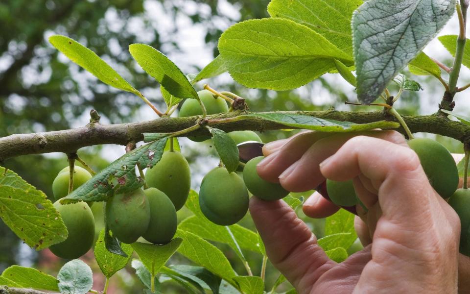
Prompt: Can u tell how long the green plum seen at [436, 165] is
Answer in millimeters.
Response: 38mm

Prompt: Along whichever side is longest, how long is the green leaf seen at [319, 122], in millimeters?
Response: 88mm

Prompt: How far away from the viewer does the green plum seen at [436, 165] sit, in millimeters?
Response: 463mm

